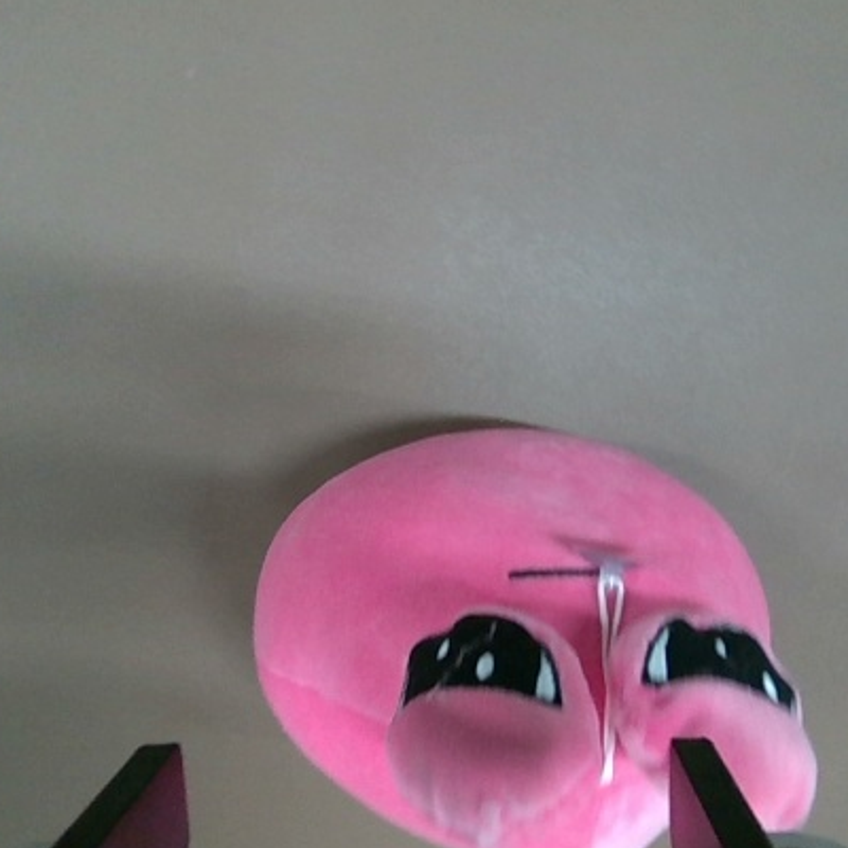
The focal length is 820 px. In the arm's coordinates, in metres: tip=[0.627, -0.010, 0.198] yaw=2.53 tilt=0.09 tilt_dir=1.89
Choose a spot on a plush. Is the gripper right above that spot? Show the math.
Plush: pixel (503, 611)
Where the gripper would land: (425, 691)
Error right in the image ≈ 0.022 m
Error up in the image ≈ 0.009 m
Image right, in the arm's axes = (cos(yaw), sin(yaw)) = (cos(2.53), sin(2.53)) = (-0.819, 0.574)
Image up, in the arm's axes = (-sin(yaw), cos(yaw)) = (-0.574, -0.819)
Move = error right · image right + error up · image up = 0.022 · (-0.819, 0.574) + 0.009 · (-0.574, -0.819) = (-0.023, 0.005) m
Goal = tip + move = (0.627, -0.010) + (-0.023, 0.005) = (0.604, -0.005) m
Length of the move = √((-0.023)² + 0.005²) = 0.024 m
Lined up (within 0.02 m)? 0.024 ≥ 0.02, so no
